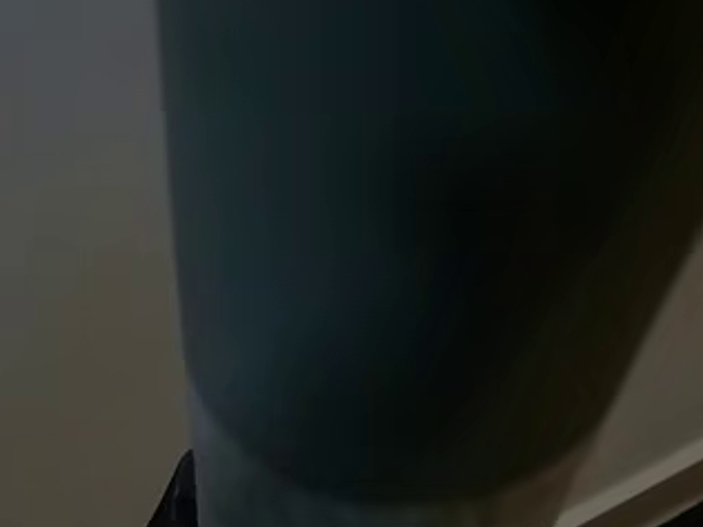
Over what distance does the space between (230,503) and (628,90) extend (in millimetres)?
36

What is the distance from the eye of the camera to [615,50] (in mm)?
49

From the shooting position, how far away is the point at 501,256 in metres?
0.05

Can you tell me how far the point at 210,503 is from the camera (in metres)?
0.06

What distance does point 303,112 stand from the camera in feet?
0.17

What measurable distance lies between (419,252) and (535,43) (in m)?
0.01

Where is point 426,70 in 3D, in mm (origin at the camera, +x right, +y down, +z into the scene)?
(4, -10, 47)

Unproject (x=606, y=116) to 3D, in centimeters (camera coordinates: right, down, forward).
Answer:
(1.3, -0.7, 4.9)

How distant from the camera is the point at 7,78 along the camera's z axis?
27.6cm

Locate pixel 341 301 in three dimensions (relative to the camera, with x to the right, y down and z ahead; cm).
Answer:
(-0.1, 0.2, 5.7)

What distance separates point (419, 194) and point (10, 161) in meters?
0.27

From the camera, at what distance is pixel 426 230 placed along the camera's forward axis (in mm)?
54

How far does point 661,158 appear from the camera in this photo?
5.5cm

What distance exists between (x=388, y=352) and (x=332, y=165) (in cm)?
1.2

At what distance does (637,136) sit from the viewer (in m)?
0.05

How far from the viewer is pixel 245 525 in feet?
0.20
